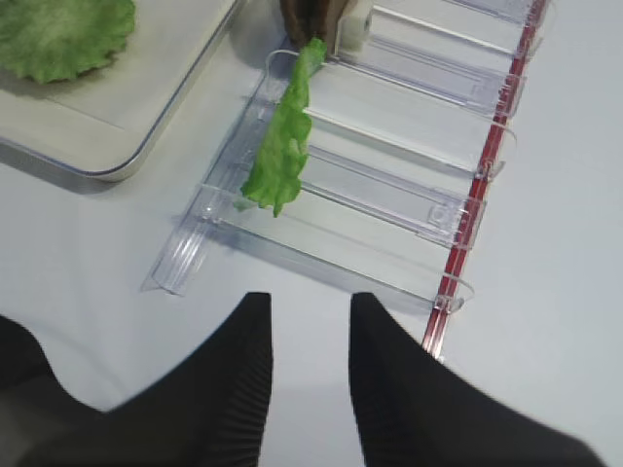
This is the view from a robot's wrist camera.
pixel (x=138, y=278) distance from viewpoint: 31.1cm
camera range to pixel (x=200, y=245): 32.1cm
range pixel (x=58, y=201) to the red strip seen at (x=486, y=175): 30.3cm
